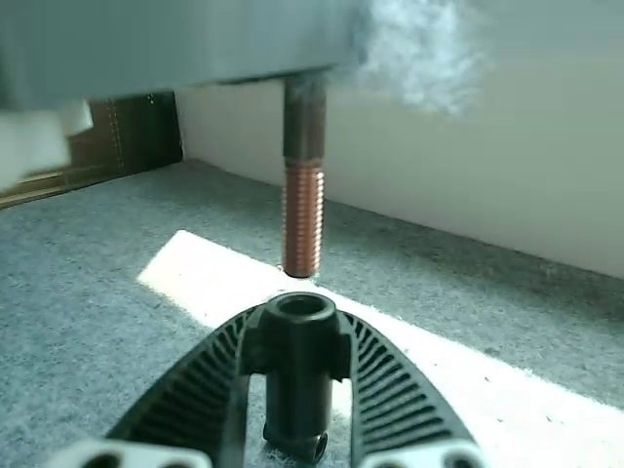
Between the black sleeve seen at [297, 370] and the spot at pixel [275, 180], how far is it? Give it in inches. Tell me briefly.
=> Just about 22.4 inches.
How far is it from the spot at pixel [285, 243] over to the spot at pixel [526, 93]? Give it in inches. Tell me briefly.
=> About 15.2 inches apart.
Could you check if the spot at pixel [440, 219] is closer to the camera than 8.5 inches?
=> No
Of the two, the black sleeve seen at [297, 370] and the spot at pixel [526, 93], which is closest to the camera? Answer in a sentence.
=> It's the black sleeve seen at [297, 370].
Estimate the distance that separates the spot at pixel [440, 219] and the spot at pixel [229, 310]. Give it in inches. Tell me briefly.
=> Roughly 10.7 inches in a straight line.
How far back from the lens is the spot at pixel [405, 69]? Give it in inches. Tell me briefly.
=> Depth: 3.5 inches.
